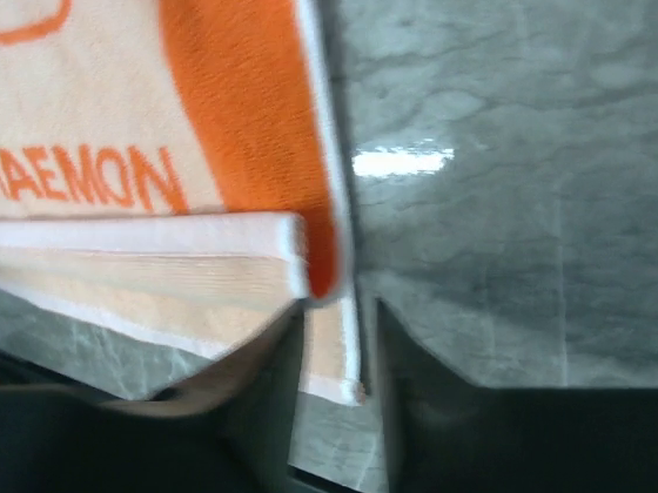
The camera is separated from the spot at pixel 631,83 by 10.2 centimeters.
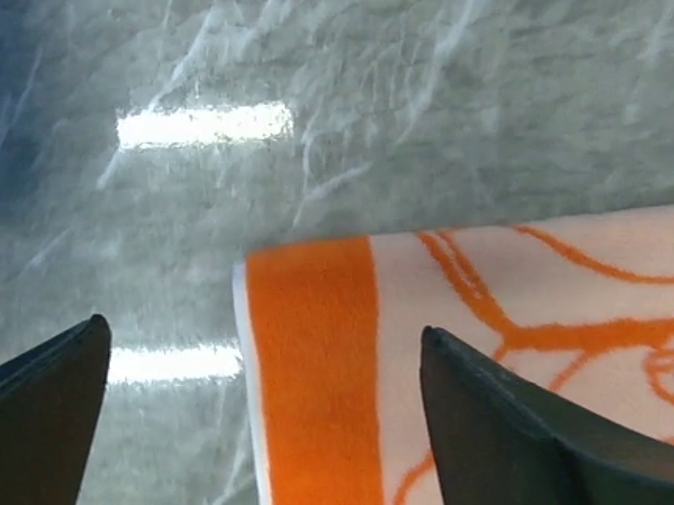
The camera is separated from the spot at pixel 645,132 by 24.6 centimeters.
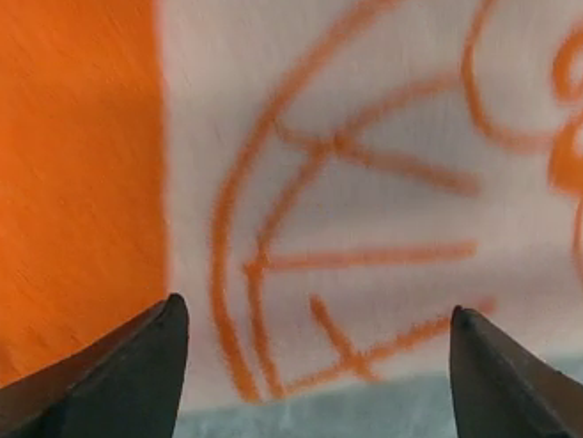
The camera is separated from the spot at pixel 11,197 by 19.4 centimeters.
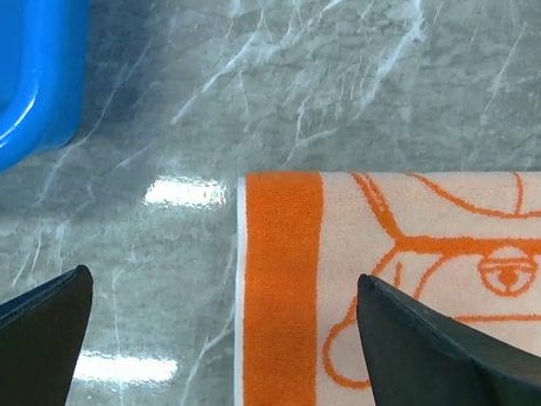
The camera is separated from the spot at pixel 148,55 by 30.9 centimeters.
